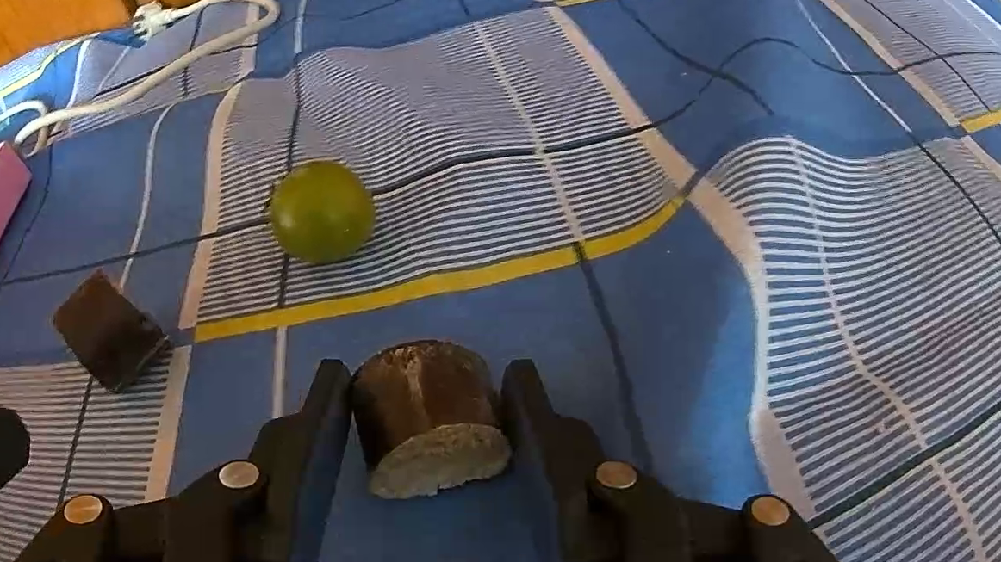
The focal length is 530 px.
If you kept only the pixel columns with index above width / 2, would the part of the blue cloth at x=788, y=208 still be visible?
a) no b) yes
b

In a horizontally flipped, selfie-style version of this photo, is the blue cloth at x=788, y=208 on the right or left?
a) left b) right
a

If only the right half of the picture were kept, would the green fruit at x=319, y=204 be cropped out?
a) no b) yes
b

